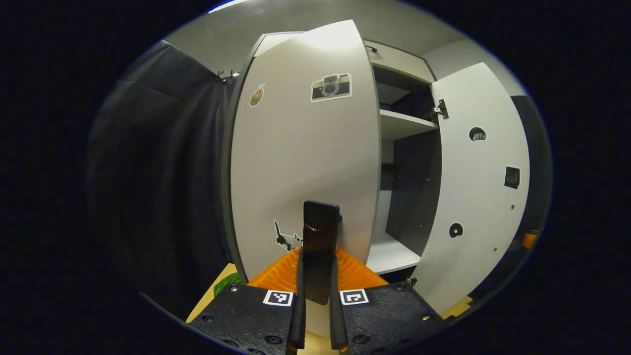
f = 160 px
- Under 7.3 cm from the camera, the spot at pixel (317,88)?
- no
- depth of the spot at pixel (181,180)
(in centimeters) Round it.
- 53 cm
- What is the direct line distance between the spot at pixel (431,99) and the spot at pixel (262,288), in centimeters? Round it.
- 54 cm
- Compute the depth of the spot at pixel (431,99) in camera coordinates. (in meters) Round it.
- 0.30 m
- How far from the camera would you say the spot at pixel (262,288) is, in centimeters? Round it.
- 6 cm
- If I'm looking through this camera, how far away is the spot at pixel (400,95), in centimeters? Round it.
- 42 cm
